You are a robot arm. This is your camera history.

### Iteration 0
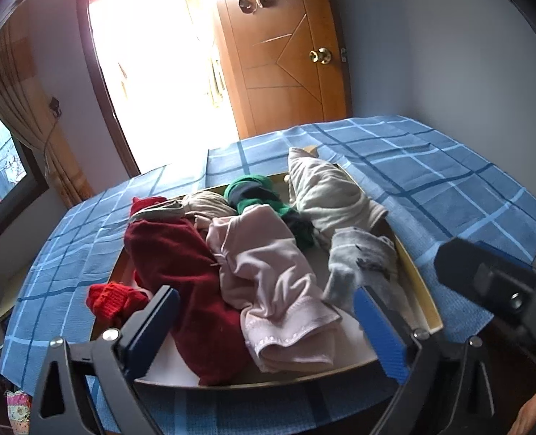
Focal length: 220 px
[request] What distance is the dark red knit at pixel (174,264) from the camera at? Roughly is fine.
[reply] about 6 inches
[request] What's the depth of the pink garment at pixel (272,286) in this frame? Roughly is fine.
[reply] about 6 inches
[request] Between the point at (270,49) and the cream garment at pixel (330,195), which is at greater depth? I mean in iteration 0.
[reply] the point at (270,49)

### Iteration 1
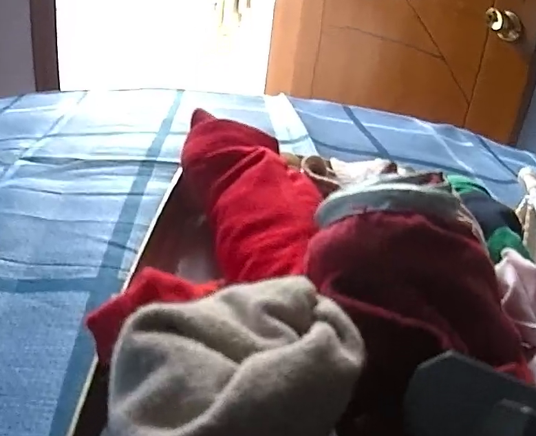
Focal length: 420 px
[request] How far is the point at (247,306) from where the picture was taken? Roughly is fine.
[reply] about 3 inches
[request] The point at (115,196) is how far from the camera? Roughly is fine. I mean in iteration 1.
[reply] about 10 inches
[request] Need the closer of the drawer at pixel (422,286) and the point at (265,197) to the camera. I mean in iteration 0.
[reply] the drawer at pixel (422,286)
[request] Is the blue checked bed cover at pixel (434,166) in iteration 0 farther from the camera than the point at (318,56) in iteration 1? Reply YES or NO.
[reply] NO
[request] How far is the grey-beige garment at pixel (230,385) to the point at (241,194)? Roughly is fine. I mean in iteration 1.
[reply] about 5 inches
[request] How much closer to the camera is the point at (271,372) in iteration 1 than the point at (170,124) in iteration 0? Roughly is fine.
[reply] 83 inches
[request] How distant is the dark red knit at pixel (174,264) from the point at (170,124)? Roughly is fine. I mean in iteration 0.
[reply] about 100 inches
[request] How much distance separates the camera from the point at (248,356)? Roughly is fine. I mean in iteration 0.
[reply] about 5 inches
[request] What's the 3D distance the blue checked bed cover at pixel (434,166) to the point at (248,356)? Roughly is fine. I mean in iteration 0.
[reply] about 16 inches
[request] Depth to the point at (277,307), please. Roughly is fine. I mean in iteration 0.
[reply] about 6 inches
